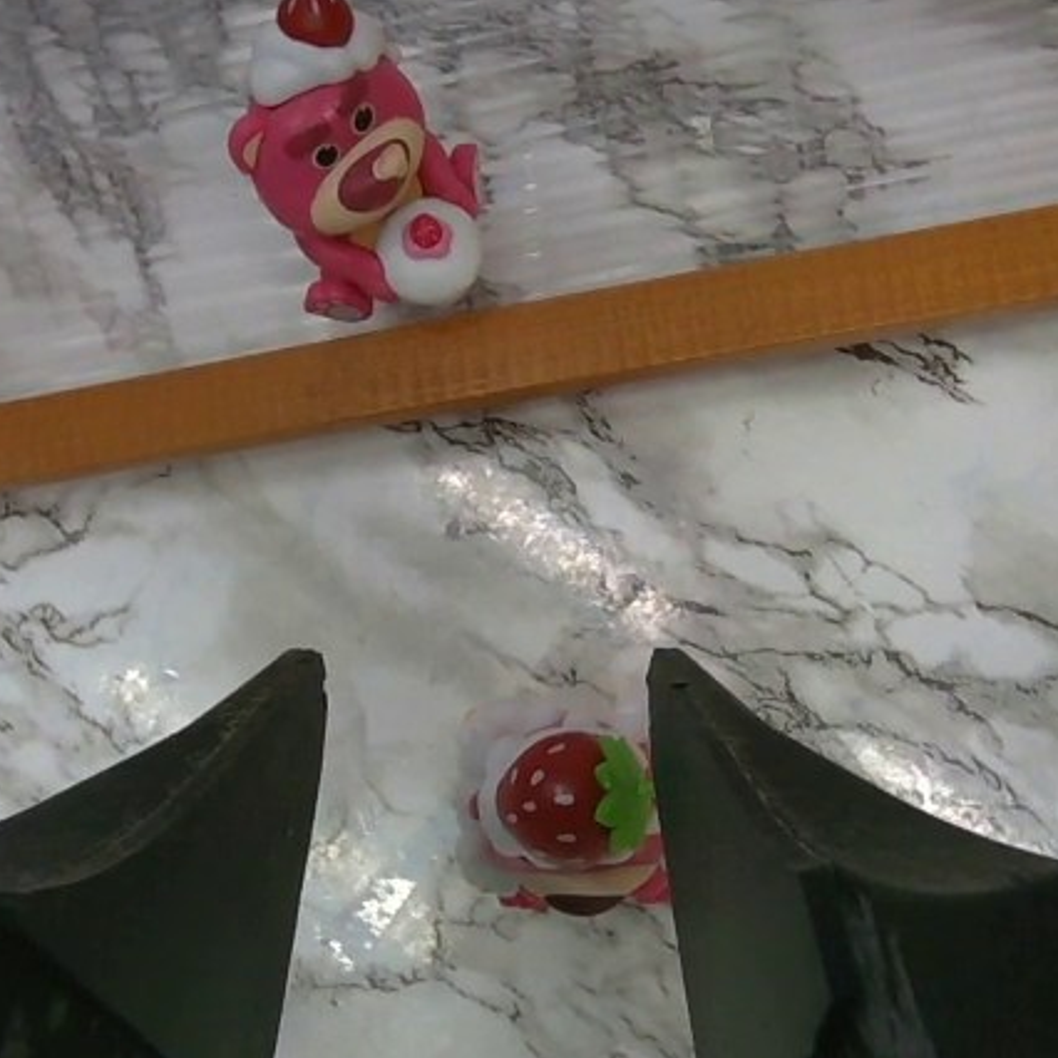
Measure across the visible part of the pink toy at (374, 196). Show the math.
True size ≈ 6.0 cm
Opposite edges: (280, 4), (428, 305)
Apparent size = √((428 − 280)² + (305 − 4)²) = 335 px
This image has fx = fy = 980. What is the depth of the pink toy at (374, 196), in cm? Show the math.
Depth = focal length × true size ÷ apparent size = 980 × 6.0 ÷ 335 = 17.6 cm
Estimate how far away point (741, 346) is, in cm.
20.4
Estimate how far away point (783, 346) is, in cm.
20.4
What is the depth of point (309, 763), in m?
0.139
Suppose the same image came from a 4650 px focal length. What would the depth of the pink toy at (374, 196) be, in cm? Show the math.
Depth = focal length × true size ÷ apparent size = 4650 × 6.0 ÷ 335 = 83.3 cm
